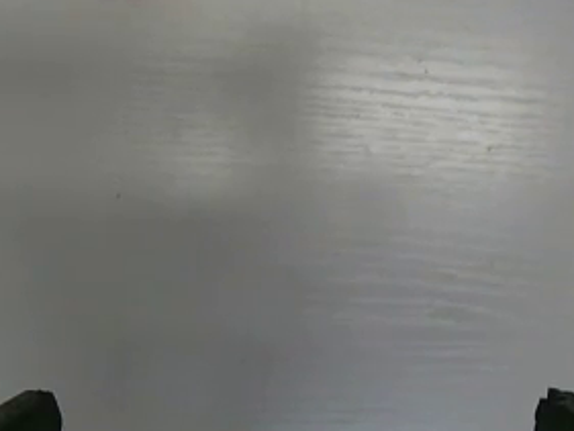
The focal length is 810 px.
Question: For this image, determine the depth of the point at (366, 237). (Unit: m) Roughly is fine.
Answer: 0.25 m

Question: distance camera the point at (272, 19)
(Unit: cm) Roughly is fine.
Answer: 24 cm

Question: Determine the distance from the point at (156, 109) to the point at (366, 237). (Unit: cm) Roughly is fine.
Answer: 7 cm

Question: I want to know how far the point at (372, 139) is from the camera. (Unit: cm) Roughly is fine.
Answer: 24 cm

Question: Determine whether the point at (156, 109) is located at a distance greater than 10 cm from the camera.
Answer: yep

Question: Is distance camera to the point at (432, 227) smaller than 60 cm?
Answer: yep

